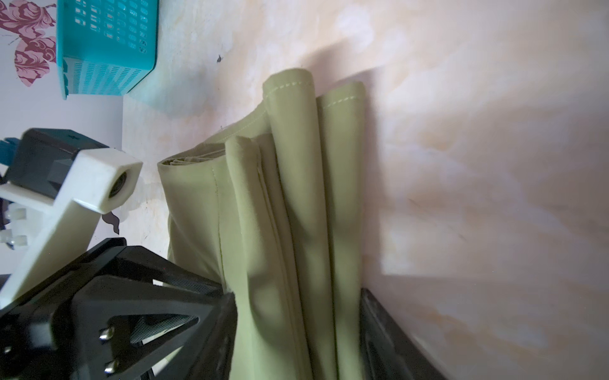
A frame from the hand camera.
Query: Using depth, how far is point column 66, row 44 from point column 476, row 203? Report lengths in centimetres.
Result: 40.9 centimetres
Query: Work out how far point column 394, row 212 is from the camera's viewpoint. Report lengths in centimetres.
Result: 8.9 centimetres
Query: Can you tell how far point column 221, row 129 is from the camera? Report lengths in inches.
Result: 7.4 inches
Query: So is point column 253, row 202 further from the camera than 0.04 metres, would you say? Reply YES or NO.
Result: YES
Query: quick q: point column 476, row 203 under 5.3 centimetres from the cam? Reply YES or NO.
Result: NO
